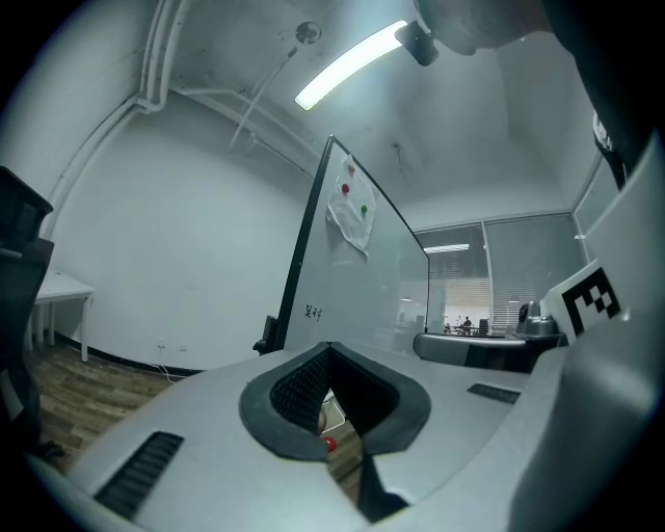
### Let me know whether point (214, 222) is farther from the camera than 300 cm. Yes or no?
No

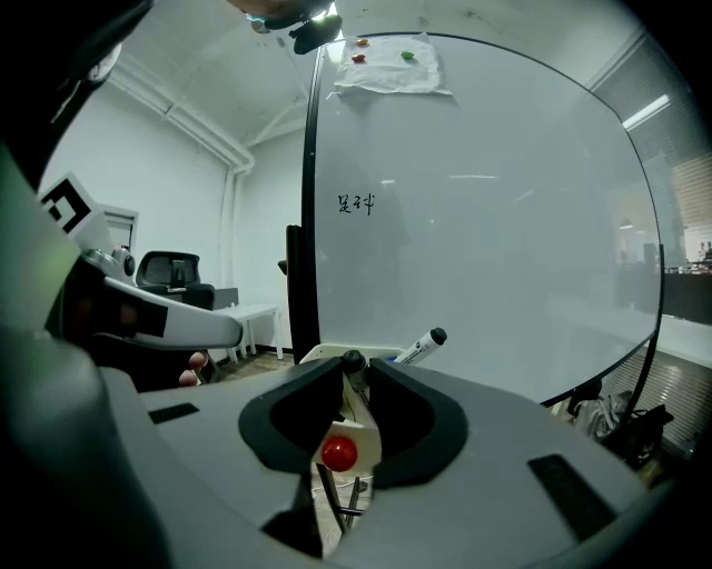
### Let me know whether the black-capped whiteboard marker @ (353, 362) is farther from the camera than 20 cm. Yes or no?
No

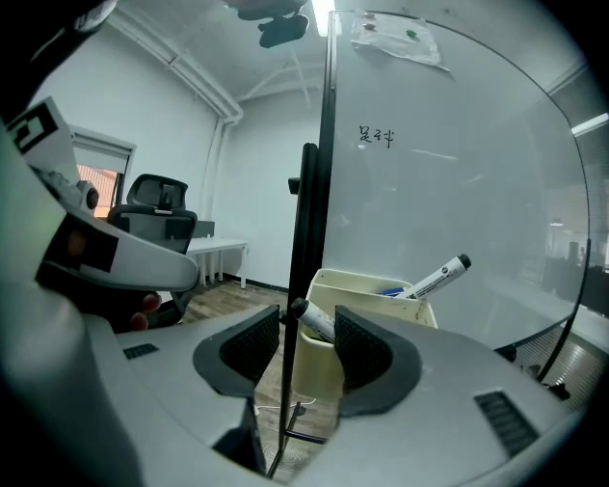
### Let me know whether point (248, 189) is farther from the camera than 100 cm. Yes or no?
Yes

